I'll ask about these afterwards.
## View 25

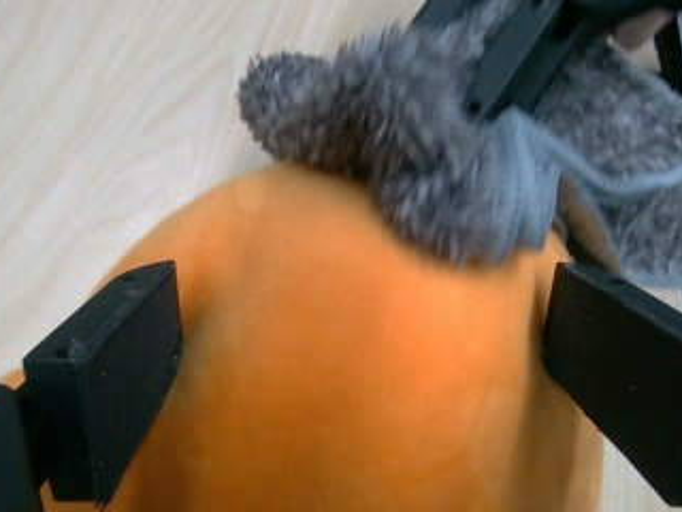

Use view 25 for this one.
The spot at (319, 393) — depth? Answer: That's 0.089 metres.
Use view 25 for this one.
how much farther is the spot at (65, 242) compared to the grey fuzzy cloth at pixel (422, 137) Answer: About 0.084 metres.
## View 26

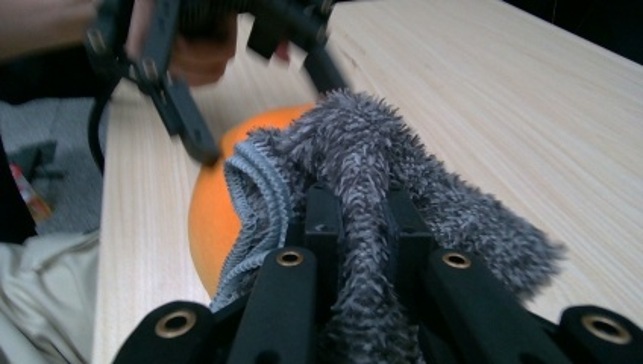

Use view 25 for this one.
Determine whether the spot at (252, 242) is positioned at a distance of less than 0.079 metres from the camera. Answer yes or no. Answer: No.
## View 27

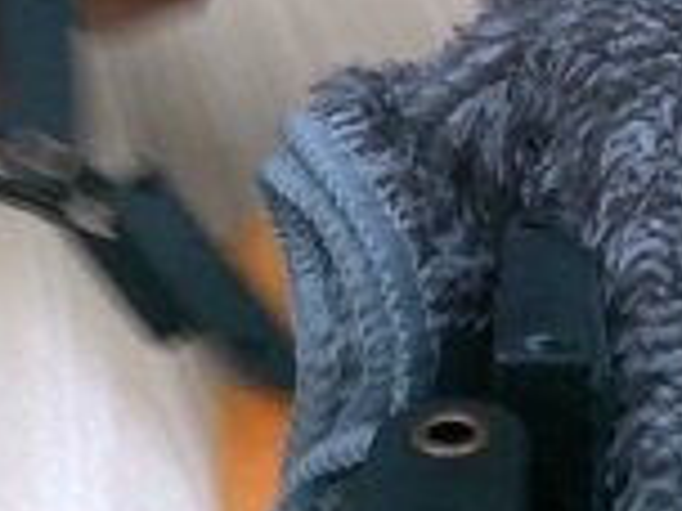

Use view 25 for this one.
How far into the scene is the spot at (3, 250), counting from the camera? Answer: The depth is 0.189 metres.
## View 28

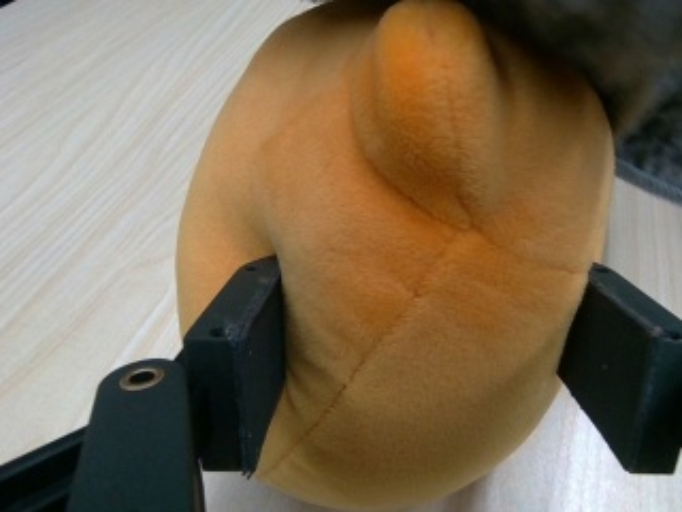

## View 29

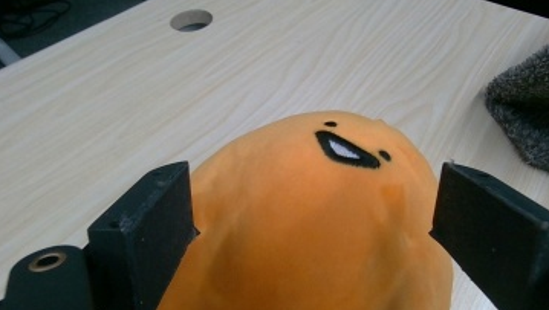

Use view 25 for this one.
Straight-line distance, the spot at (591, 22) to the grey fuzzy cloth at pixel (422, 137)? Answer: Close to 0.062 metres.
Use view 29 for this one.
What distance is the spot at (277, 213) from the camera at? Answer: Maybe 0.112 metres.
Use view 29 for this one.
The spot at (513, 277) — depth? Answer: I'd say 0.070 metres.
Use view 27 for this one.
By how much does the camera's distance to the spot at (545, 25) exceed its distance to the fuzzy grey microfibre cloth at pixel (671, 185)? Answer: 0.026 metres farther.
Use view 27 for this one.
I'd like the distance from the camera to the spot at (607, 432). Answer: It's about 0.079 metres away.
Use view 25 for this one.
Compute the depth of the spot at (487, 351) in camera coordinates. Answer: It's roughly 0.095 metres from the lens.
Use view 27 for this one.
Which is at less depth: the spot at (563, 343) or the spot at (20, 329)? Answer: the spot at (563, 343)
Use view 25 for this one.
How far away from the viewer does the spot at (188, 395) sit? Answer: Maybe 0.095 metres.
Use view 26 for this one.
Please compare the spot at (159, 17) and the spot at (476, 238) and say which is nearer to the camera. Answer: The spot at (476, 238) is closer to the camera.
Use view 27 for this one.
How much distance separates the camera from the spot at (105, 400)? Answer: Depth: 0.236 metres.
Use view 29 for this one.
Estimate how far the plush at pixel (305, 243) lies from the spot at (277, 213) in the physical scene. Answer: Just about 0.014 metres.
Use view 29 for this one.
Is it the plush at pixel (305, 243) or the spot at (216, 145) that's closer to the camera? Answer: That would be the plush at pixel (305, 243).
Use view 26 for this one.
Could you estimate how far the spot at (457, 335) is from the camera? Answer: About 0.055 metres from the camera.
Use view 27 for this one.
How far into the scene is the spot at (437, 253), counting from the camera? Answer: That's 0.105 metres.
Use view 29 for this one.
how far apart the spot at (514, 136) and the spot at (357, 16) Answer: My estimate is 0.217 metres.
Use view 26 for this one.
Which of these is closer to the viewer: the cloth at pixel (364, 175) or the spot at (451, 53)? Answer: Pretty sure it's the cloth at pixel (364, 175).
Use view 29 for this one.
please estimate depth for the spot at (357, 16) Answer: It's about 0.382 metres away.
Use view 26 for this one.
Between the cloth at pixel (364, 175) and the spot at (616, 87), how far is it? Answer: About 0.411 metres.
